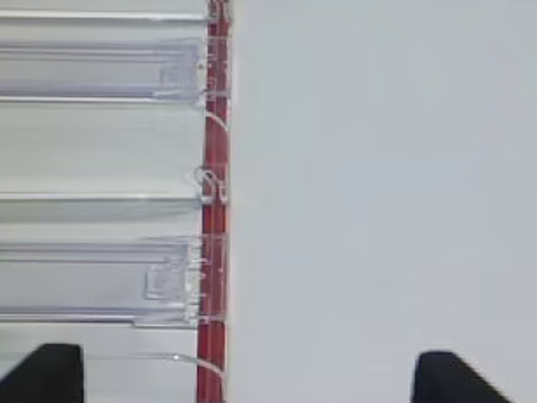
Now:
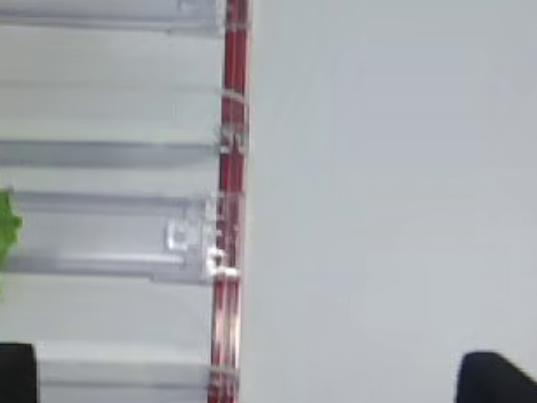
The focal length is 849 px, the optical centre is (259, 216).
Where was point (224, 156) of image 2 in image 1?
[206, 207]
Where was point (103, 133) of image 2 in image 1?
[85, 191]
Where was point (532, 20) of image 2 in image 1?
[505, 87]
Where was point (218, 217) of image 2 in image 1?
[202, 260]
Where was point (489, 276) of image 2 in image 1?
[492, 314]
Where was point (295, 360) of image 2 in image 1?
[289, 402]
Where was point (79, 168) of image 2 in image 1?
[58, 223]
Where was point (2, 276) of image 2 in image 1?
out of view
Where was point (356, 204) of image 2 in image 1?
[346, 250]
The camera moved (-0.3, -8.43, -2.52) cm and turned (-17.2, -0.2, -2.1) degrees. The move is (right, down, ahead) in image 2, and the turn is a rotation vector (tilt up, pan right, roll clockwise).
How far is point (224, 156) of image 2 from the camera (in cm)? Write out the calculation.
Match in image 1: (206, 207)
Lens distortion: small
With the camera's turn undone = (206, 207) rotated by (17.2, 0.2, 2.1) degrees = (212, -59)
Parallax in y = -59 − 156 = -215 px
Pixels from centre = -59 − 216 = -275 px
Depth = (focal length × move down − pixels from centre × move ahead) ÷ parallax = (849 × (-8.43) − (-275) × (-2.52)) ÷ (-215) = (-7157.07 − 693) ÷ (-215) = -7850.07 ÷ (-215) = 36.5 cm
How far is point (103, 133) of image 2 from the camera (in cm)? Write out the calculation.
Match in image 1: (85, 191)
Lens distortion: small
With the camera's turn undone = (85, 191) rotated by (17.2, 0.2, 2.1) degrees = (84, -81)
Parallax in y = -81 − 133 = -214 px
Pixels from centre = -81 − 216 = -297 px
Depth = (focal length × move down − pixels from centre × move ahead) ÷ parallax = (849 × (-8.43) − (-297) × (-2.52)) ÷ (-214) = (-7157.07 − 748.44) ÷ (-214) = -7905.51 ÷ (-214) = 36.9 cm
